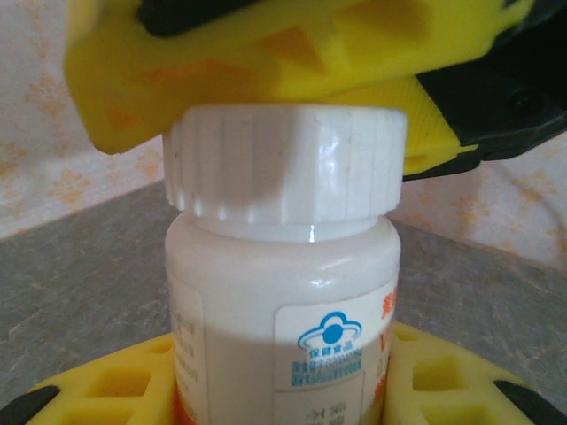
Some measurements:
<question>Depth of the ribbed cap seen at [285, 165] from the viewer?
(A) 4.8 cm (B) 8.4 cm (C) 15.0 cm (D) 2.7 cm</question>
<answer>(A)</answer>
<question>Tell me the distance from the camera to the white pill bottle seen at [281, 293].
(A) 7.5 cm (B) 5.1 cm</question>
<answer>(B)</answer>
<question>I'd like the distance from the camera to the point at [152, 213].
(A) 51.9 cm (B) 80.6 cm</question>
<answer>(A)</answer>
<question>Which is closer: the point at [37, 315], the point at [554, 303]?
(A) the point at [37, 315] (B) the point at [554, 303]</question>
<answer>(A)</answer>
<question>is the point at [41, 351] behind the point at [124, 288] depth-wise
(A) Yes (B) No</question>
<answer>(B)</answer>
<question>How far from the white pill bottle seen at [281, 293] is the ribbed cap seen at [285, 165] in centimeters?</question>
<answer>1.9 cm.</answer>
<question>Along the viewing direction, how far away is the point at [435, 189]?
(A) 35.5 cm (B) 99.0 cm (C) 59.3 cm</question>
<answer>(C)</answer>
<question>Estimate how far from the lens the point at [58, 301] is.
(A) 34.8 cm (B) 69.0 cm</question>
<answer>(A)</answer>
